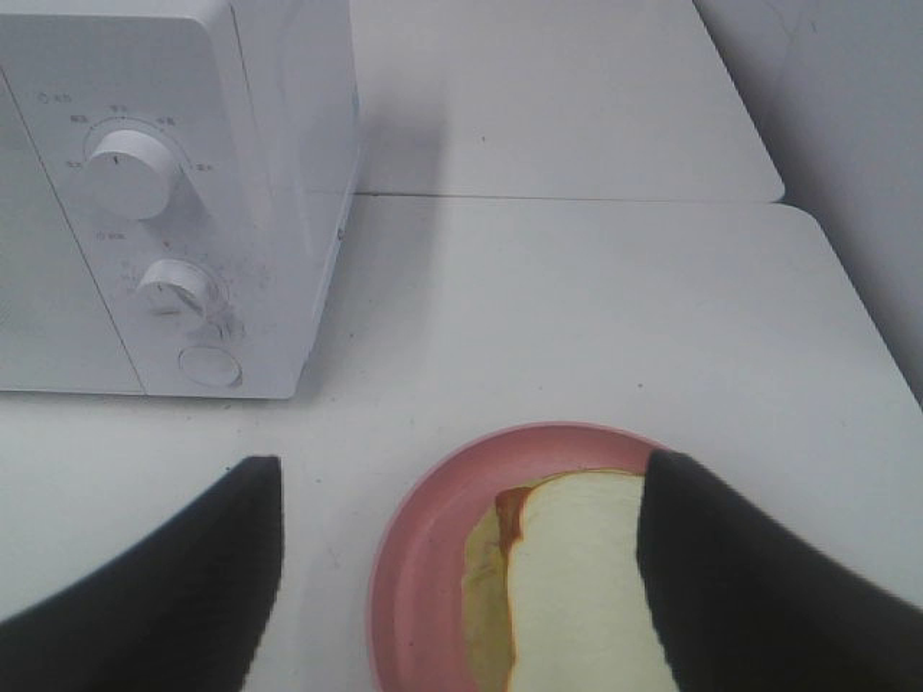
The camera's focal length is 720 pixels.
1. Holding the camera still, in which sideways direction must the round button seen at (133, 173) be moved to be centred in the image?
right
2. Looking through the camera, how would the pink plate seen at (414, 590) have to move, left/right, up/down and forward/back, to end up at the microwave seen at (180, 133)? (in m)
left by 0.099 meters / up by 0.222 meters / back by 0.054 meters
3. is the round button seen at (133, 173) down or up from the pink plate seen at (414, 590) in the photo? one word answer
up
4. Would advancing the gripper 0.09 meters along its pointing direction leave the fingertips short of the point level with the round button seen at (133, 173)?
yes
